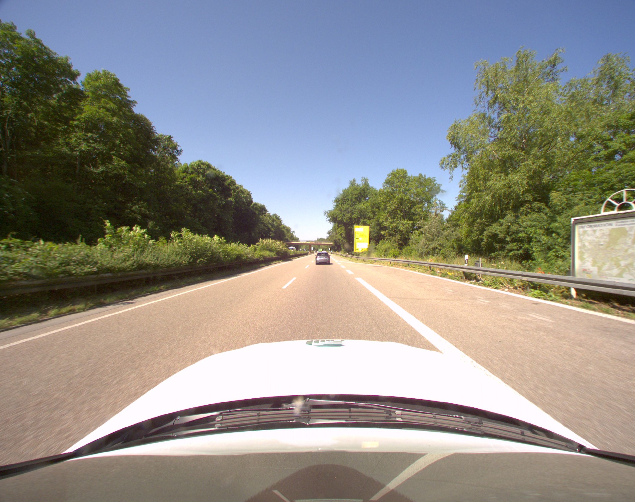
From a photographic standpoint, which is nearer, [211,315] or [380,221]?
[211,315]

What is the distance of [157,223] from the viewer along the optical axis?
30221 millimetres

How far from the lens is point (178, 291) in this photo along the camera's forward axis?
949 cm

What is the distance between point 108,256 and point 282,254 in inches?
1150

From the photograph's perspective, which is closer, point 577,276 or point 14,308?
point 14,308

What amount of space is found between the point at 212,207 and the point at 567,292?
59.9 m

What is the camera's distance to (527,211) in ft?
40.4

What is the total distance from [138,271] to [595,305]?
46.9 ft

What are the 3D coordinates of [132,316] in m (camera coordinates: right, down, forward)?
(-4.51, 1.58, 5.66)

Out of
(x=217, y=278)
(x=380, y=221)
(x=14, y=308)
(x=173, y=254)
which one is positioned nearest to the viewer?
(x=14, y=308)

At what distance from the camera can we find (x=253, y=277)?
1393 cm

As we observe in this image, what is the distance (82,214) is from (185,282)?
2291 centimetres

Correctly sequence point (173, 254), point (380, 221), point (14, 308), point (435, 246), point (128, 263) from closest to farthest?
point (14, 308)
point (128, 263)
point (173, 254)
point (435, 246)
point (380, 221)

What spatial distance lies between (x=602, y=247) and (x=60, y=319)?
1375 centimetres

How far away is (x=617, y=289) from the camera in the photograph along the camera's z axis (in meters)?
5.81

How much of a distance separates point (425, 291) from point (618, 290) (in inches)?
181

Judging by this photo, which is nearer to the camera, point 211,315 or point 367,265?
point 211,315

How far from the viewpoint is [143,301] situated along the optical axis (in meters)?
7.46

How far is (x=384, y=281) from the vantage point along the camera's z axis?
460 inches

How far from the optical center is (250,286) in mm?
10564

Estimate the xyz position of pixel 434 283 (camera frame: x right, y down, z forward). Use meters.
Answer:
(5.13, 1.53, 10.84)

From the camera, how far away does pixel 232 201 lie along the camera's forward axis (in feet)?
185

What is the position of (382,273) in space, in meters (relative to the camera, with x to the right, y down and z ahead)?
(4.08, 1.58, 15.95)
